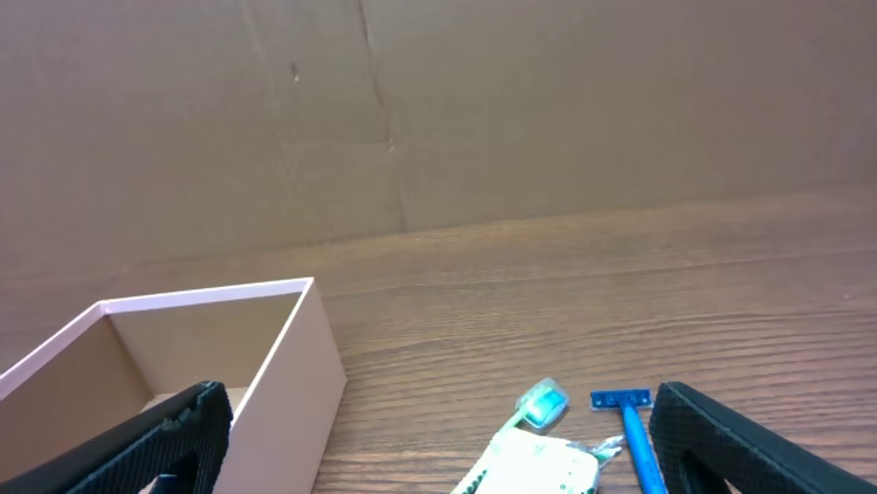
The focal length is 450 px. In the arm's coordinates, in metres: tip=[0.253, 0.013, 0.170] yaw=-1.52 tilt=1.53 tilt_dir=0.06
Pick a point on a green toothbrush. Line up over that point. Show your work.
Green toothbrush: at (543, 402)
Going straight down, the gripper lands: below the image
Error right in the image ≈ 0.049 m
Error up in the image ≈ 0.161 m
Image right, in the arm's axes = (cos(yaw), sin(yaw)) = (cos(-1.52), sin(-1.52)) = (0.051, -0.999)
Image up, in the arm's axes = (-sin(yaw), cos(yaw)) = (0.999, 0.051)
Move = error right · image right + error up · image up = 0.049 · (0.051, -0.999) + 0.161 · (0.999, 0.051) = (0.163, -0.041) m
Goal = tip + move = (0.253, 0.013) + (0.163, -0.041) = (0.416, -0.028) m
Distance to move = √(0.163² + (-0.041)²) = 0.168 m
Lined up already (within 0.02 m)? 0.168 ≥ 0.02, so no
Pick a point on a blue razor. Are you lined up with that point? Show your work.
Blue razor: at (633, 428)
Going straight down, the gripper lands: below the image
Error right in the image ≈ 0.101 m
Error up in the image ≈ 0.131 m
Image right, in the arm's axes = (cos(yaw), sin(yaw)) = (cos(-1.52), sin(-1.52)) = (0.051, -0.999)
Image up, in the arm's axes = (-sin(yaw), cos(yaw)) = (0.999, 0.051)
Move = error right · image right + error up · image up = 0.101 · (0.051, -0.999) + 0.131 · (0.999, 0.051) = (0.136, -0.094) m
Goal = tip + move = (0.253, 0.013) + (0.136, -0.094) = (0.389, -0.081) m
Distance to move = √(0.136² + (-0.094)²) = 0.165 m
Lined up (within 0.02 m)? 0.165 ≥ 0.02, so no
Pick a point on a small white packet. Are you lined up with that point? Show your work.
Small white packet: at (541, 469)
Going straight down, the gripper lands: below the image
Error right in the image ≈ 0.037 m
Error up in the image ≈ 0.099 m
Image right, in the arm's axes = (cos(yaw), sin(yaw)) = (cos(-1.52), sin(-1.52)) = (0.051, -0.999)
Image up, in the arm's axes = (-sin(yaw), cos(yaw)) = (0.999, 0.051)
Move = error right · image right + error up · image up = 0.037 · (0.051, -0.999) + 0.099 · (0.999, 0.051) = (0.101, -0.032) m
Goal = tip + move = (0.253, 0.013) + (0.101, -0.032) = (0.354, -0.019) m
Distance to move = √(0.101² + (-0.032)²) = 0.106 m
Lined up (within 0.02 m)? 0.106 ≥ 0.02, so no
